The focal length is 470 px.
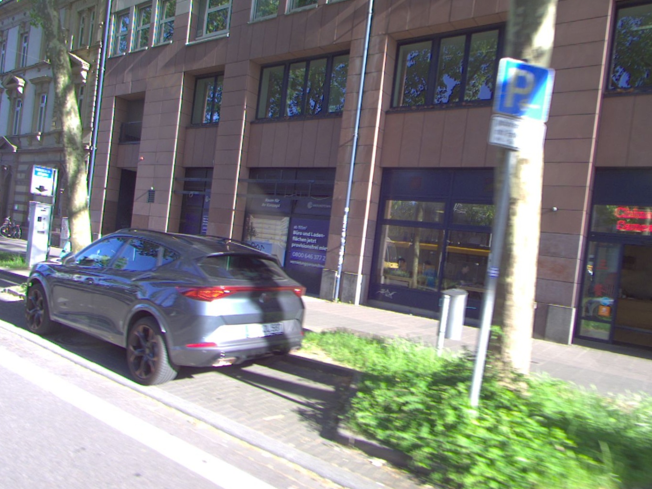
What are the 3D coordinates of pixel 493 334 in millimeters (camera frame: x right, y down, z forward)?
(1548, 799, 4214)

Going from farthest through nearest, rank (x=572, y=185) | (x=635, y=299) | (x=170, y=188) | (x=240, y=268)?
1. (x=170, y=188)
2. (x=635, y=299)
3. (x=572, y=185)
4. (x=240, y=268)

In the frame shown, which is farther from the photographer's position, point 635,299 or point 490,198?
point 635,299

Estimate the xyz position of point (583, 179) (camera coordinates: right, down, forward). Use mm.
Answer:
(5513, -1355, 9725)

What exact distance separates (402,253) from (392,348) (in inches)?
370

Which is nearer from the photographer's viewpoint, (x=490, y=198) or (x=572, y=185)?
(x=572, y=185)

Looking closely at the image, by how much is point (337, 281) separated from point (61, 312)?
8.15 m

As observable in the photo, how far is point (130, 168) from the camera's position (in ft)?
72.6

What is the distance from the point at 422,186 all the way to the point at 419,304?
3.11 meters

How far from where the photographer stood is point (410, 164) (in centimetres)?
1288

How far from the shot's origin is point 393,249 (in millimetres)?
15407

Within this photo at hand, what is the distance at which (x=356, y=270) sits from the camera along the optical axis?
1324cm

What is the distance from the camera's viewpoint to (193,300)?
461 cm

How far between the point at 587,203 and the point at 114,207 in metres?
20.0

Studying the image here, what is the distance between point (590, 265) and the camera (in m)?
10.1

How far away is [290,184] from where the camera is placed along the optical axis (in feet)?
51.6

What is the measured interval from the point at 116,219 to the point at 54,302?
1767 centimetres

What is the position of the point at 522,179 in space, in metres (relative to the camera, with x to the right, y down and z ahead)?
(1.72, -0.55, 4.04)

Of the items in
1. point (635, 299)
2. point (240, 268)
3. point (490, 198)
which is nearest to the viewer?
point (240, 268)

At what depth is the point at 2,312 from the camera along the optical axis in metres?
7.84

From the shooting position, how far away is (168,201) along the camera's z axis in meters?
19.1

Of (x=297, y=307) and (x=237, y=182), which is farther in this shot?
(x=237, y=182)

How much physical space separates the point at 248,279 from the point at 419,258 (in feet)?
41.3
